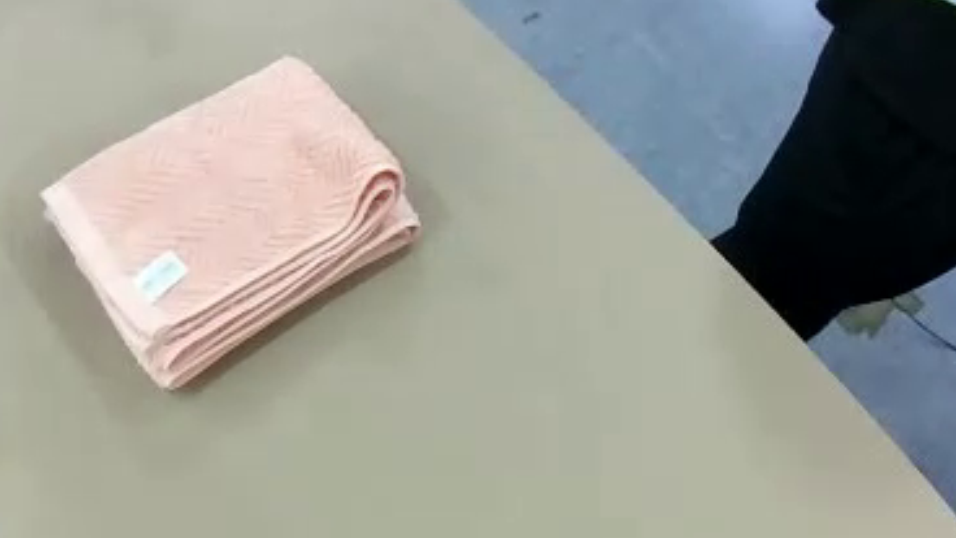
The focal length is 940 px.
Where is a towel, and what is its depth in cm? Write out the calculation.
Pixel: (232, 211)
Opposite edges: (99, 296), (367, 128)
Apparent size = √((367 − 99)² + (296 − 128)²) = 316 px
True size ≈ 24.0 cm
Distance = focal length × true size / apparent size = 940 × 24.0 / 316 = 71.4 cm
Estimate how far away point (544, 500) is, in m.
0.66
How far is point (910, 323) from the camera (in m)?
1.68
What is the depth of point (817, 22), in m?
2.00
